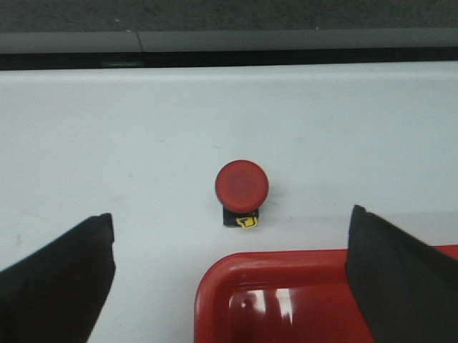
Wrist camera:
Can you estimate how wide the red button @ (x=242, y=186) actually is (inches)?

1.4 inches

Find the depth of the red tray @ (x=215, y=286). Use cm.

25.4 centimetres

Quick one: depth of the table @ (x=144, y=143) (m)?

0.324 metres

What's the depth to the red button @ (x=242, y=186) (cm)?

23.5 centimetres

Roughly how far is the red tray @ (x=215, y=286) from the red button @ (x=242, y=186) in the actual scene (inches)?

3.1 inches

